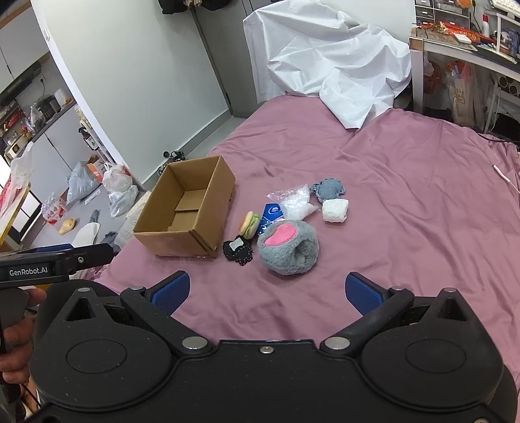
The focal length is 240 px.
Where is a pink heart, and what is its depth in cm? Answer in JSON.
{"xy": [286, 231], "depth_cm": 35.9}
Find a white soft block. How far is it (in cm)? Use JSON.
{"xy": [333, 209], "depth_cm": 40.6}
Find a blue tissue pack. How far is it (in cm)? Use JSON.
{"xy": [273, 213], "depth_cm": 45.1}
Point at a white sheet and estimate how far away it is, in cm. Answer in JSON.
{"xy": [305, 47], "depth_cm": 77.3}
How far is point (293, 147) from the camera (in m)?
0.597
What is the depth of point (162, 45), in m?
1.161
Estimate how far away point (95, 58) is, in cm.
87.6
